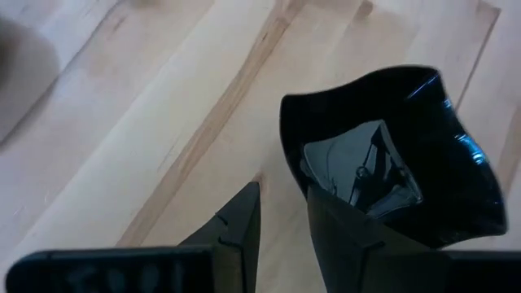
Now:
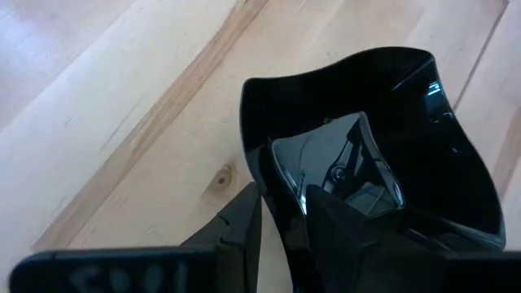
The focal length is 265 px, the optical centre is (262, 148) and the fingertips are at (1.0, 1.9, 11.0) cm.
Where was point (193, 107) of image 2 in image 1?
[226, 131]
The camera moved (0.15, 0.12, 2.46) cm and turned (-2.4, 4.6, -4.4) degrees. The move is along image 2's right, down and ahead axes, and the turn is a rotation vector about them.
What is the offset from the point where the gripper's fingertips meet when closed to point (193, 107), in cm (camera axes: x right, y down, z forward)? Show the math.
Match in image 1: (226, 131)
Lens distortion: small
Corrected for the turn = (226, 131) rotated by (2.4, -4.6, 4.4) degrees = (206, 116)
Parallax in x = 206 - 193 = 13 px
Pixels from centre = 206 - 262 = -56 px
Depth = (focal length * move right - pixels from centre * move ahead) / parallax = (265 * 0.15 - (-56) * 2.46) / 13 = (39.75 - (-137.76)) / 13 = 177.51 / 13 = 13.7 cm
Right of the camera = (x - centre x) * depth / focal length = (193 - 262) * 13.7 / 265 = -3.6 cm
Down from the camera = (y - centre y) * depth / focal length = (107 - 148) * 13.7 / 265 = -2.1 cm
Offset = (right, down, depth) - fingertips = (-3.6, -2.1, 13.7) - (1.0, 1.9, 11.0) = (-4.6, -4.0, 2.7) cm
Between the fingers? no
